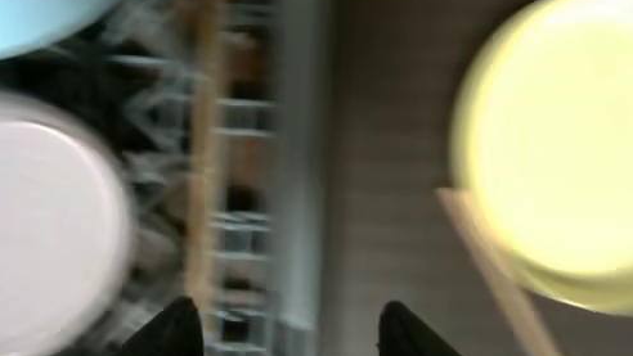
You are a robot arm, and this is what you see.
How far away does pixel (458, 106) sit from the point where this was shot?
25.3 cm.
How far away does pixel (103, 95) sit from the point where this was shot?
21.2 cm.
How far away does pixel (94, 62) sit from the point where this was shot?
21.0 cm.
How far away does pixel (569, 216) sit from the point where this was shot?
26.6 cm.
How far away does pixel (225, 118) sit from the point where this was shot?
22.5 cm.
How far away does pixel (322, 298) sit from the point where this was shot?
24.4 cm.
